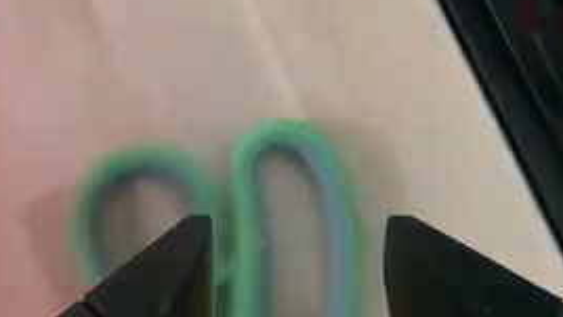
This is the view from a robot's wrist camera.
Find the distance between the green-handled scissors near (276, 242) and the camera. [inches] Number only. 7.6
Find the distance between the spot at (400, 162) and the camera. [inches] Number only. 7.9
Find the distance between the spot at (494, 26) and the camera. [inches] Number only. 8.1
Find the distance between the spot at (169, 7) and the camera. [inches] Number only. 7.9
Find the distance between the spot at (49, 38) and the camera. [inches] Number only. 7.7
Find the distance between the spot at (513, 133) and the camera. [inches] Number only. 8.0
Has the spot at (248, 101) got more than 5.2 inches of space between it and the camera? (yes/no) Yes.
